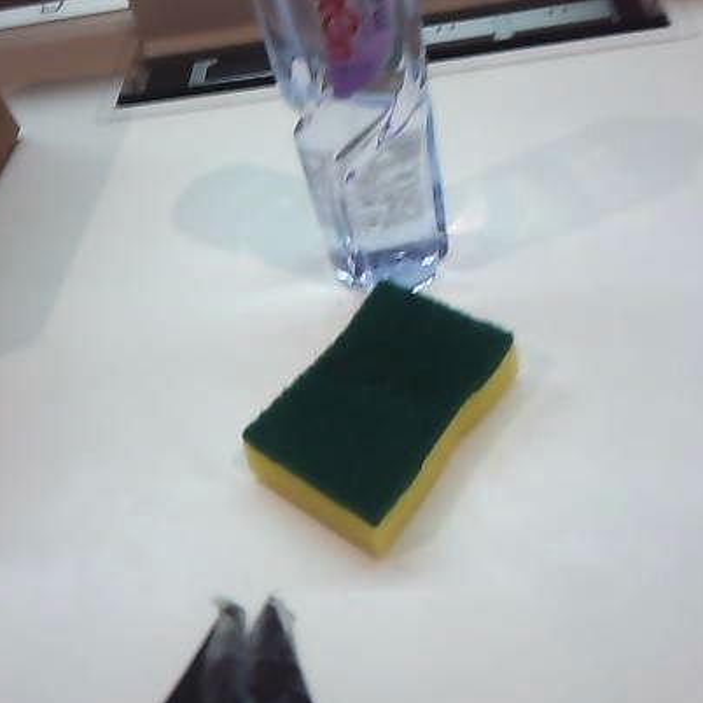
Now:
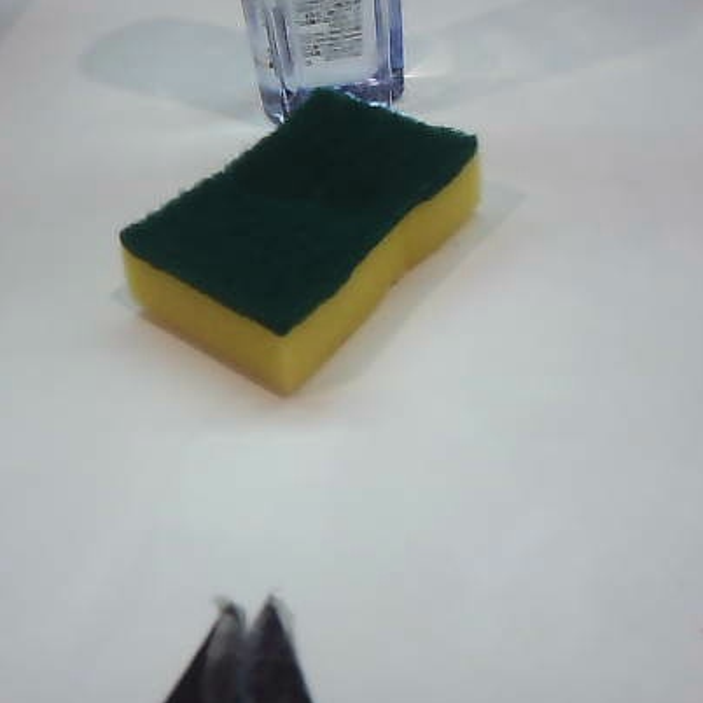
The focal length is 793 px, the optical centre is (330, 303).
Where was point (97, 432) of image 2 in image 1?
[239, 591]
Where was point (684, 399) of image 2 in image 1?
[680, 560]
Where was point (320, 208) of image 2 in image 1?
[393, 402]
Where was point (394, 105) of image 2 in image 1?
[442, 267]
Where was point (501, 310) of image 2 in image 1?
[538, 476]
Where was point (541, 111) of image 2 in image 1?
[564, 269]
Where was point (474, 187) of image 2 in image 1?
[514, 365]
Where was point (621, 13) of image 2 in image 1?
[631, 156]
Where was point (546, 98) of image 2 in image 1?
[568, 256]
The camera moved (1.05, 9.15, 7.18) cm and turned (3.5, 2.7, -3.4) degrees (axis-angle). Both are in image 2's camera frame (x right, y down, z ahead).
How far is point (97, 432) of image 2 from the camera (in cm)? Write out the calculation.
In image 1: (239, 591)
Lens distortion: small
With the camera's turn undone = (239, 591) rotated by (-3.5, -2.7, 3.4) degrees = (179, 642)
Shift in y = 642 - 432 = 210 px
Pixels from centre = 642 - 303 = 339 px
Depth = (focal length * move down - pixels from centre * move ahead) / shift = (793 * 9.15 - 339 * 7.18) / 210 = (7255.95 - 2434.02) / 210 = 4821.93 / 210 = 23.0 cm
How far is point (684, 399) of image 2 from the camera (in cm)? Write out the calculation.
In image 1: (680, 560)
Lens distortion: small
With the camera's turn undone = (680, 560) rotated by (-3.5, -2.7, 3.4) degrees = (626, 629)
Shift in y = 629 - 399 = 230 px
Pixels from centre = 629 - 303 = 326 px
Depth = (focal length * move down - pixels from centre * move ahead) / shift = (793 * 9.15 - 326 * 7.18) / 230 = (7255.95 - 2340.68) / 230 = 4915.27 / 230 = 21.4 cm
